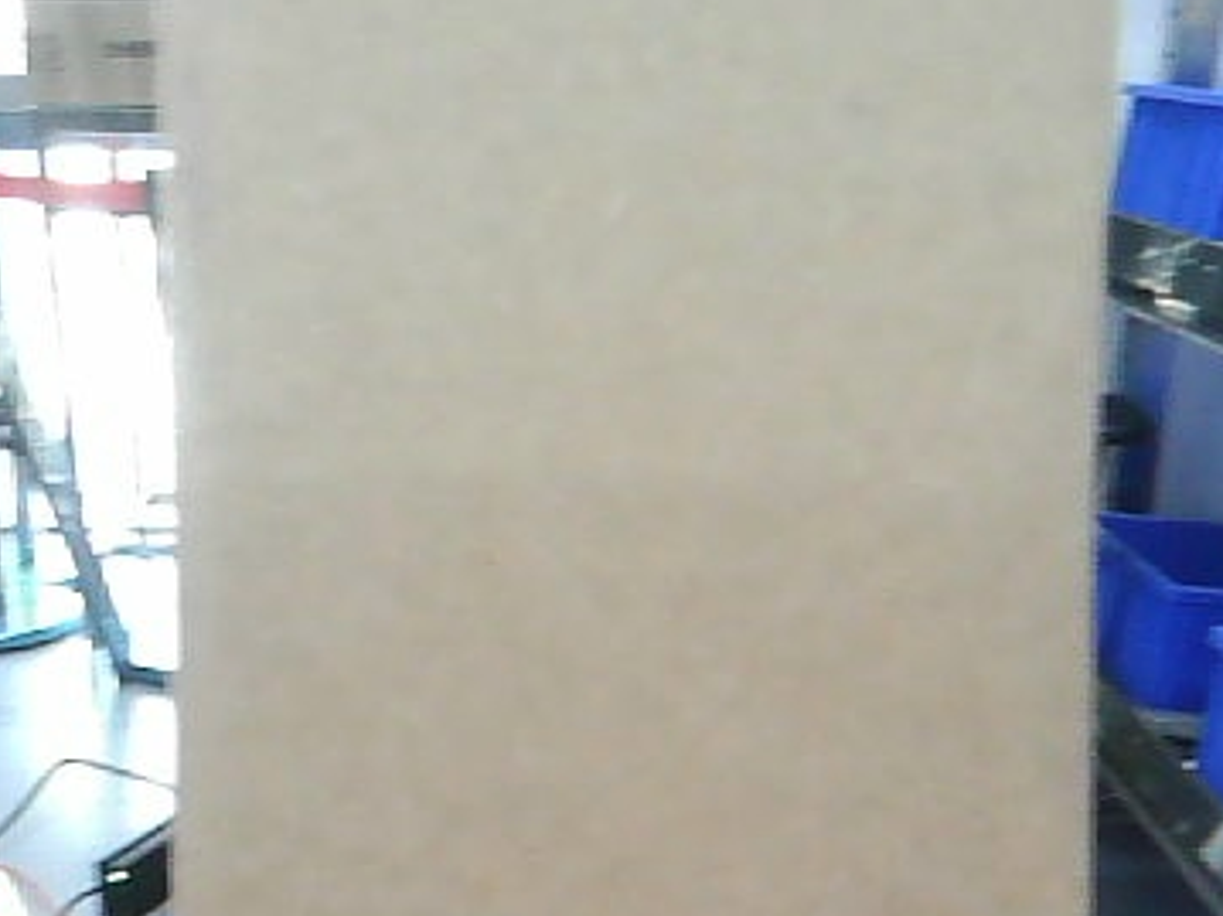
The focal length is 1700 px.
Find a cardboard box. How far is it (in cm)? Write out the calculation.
Pixel: (645, 594)
Edge pixels: (183, 716), (1089, 741)
Apparent size = sqrt((1089 - 183)^2 + (741 - 716)^2) = 906 px
Real size: about 4.5 cm
Depth = focal length * real size / apparent size = 1700 * 4.5 / 906 = 8.4 cm
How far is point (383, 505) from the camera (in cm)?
8.4
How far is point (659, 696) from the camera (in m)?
0.085
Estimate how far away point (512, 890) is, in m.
0.085
